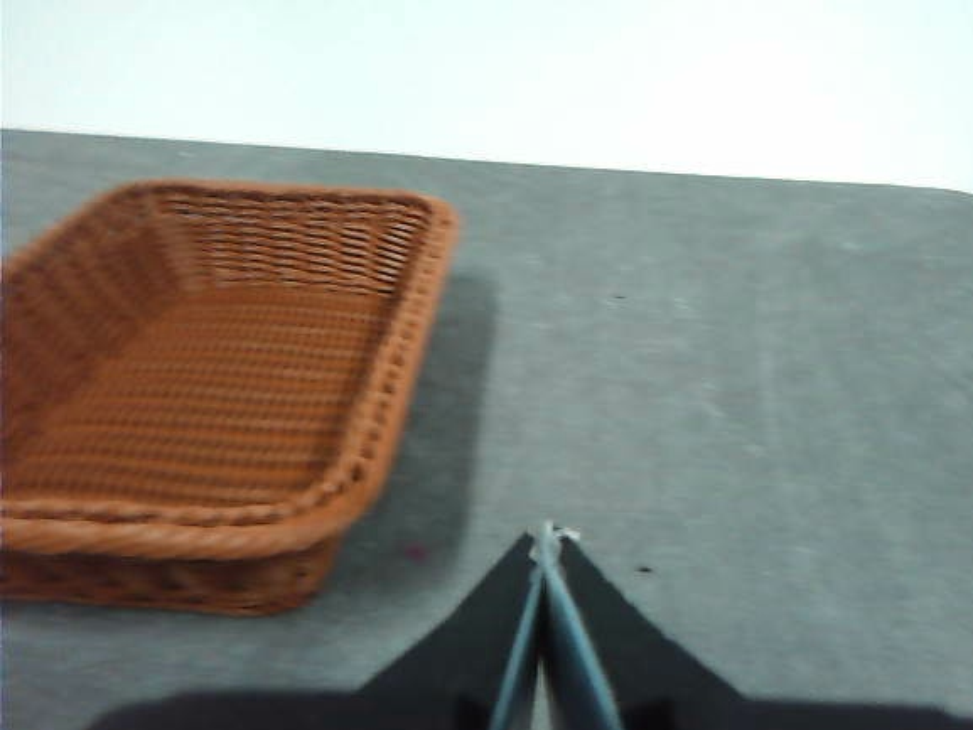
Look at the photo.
Compute the lateral displacement of the basket at column 221, row 386 from the center of the fingertips. Give it in centimeters. Reply in plain English. -> Probably 15.7 centimeters to the left.
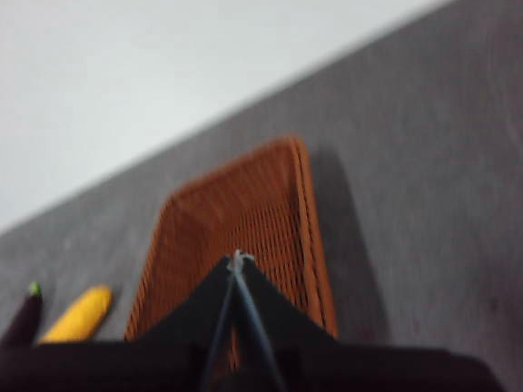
Compute the lateral displacement of the basket at column 255, row 224 from the center of the fingertips. Give it in centimeters. Reply in plain English. -> Probably 1.9 centimeters to the right.
